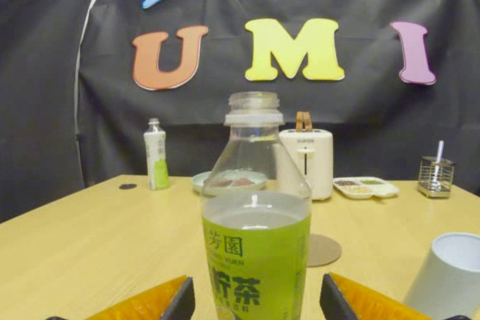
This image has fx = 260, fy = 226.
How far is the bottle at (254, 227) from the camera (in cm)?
13.5
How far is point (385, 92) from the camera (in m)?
0.74
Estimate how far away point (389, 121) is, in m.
0.77
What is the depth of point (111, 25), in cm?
74.4
